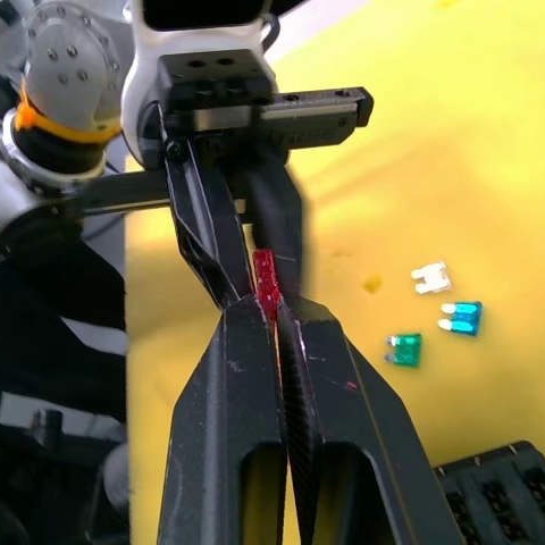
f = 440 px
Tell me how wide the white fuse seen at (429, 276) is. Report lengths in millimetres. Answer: Close to 17 mm.
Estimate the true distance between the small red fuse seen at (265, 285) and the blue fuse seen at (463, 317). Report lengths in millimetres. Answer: It comes to 174 mm.
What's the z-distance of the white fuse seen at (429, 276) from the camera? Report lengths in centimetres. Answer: Maybe 25.2 cm.
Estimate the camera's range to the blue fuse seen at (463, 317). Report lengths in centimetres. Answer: 22.6 cm from the camera.
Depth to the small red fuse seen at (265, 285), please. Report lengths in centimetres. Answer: About 9.6 cm from the camera.
